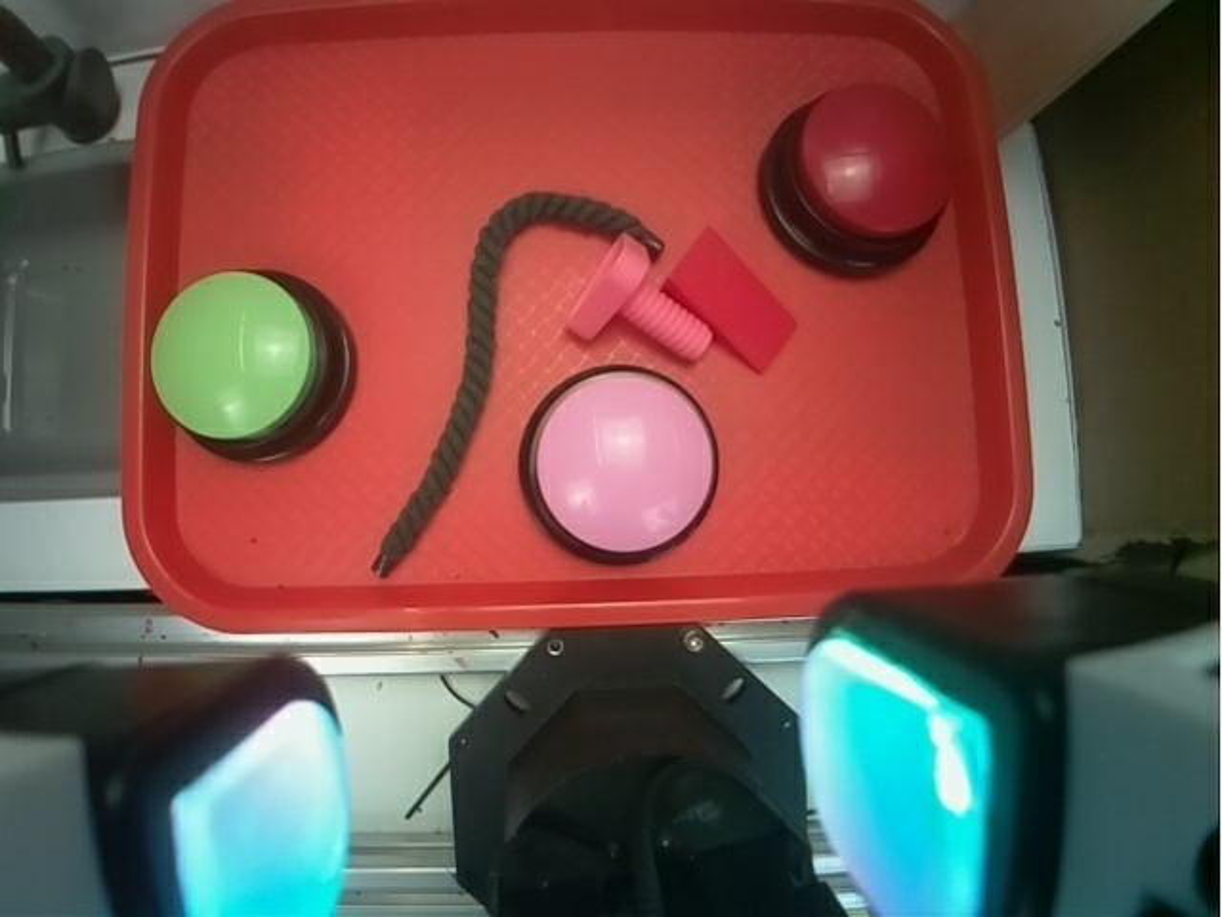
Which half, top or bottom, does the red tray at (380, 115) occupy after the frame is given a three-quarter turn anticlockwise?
Top
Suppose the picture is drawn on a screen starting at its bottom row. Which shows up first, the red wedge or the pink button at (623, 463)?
The pink button
